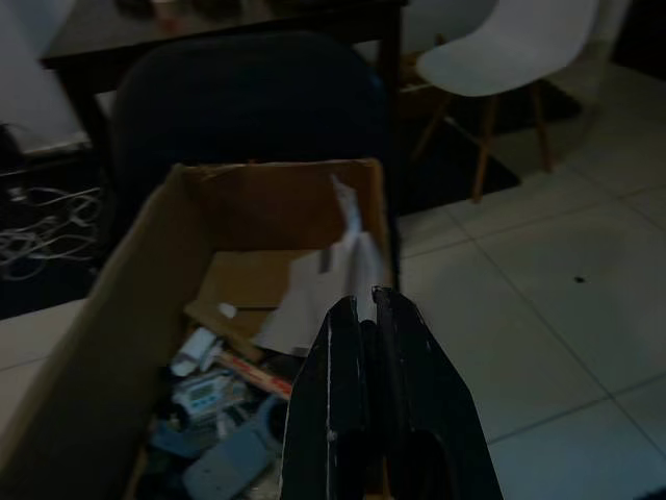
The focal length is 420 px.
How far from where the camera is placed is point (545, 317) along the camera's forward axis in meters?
1.062

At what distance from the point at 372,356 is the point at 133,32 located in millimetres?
976

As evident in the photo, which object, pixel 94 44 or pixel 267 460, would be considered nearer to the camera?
pixel 267 460

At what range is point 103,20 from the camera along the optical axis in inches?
36.43

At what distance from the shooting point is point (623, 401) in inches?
35.19

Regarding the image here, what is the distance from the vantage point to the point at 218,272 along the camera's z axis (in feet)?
2.274

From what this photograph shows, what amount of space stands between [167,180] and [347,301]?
1.890ft

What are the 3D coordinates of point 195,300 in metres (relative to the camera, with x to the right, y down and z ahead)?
(-0.214, 0.081, 0.653)

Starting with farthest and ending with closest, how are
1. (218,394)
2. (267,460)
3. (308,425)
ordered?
(218,394) > (267,460) > (308,425)

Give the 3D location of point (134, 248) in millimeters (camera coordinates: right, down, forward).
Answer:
(-237, 0, 502)

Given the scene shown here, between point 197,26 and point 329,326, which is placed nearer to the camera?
point 329,326

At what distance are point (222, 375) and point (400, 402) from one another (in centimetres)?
52.2

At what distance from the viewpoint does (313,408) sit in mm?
69

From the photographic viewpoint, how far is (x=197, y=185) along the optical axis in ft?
2.110

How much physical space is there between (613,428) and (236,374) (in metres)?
0.792

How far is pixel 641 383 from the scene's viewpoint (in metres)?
0.916

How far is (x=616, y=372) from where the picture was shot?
938mm

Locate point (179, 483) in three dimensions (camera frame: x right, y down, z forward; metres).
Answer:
(-0.150, 0.230, 0.411)

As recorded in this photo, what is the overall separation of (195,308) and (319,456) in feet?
1.912

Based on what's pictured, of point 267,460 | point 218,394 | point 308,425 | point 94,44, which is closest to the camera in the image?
point 308,425

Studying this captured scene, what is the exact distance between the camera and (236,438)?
429 millimetres

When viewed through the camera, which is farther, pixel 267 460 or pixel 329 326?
pixel 267 460

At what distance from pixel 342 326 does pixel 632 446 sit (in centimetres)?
102.4
